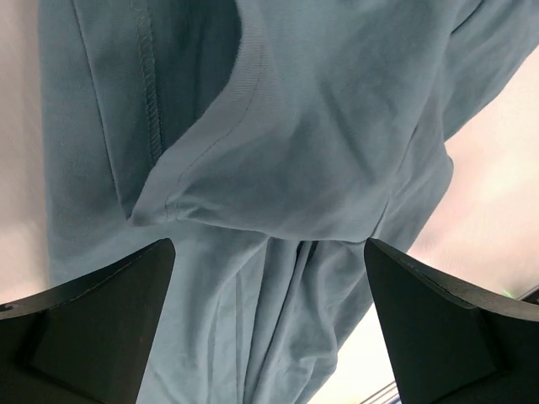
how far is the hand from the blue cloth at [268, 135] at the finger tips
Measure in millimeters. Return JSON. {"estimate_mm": 53}
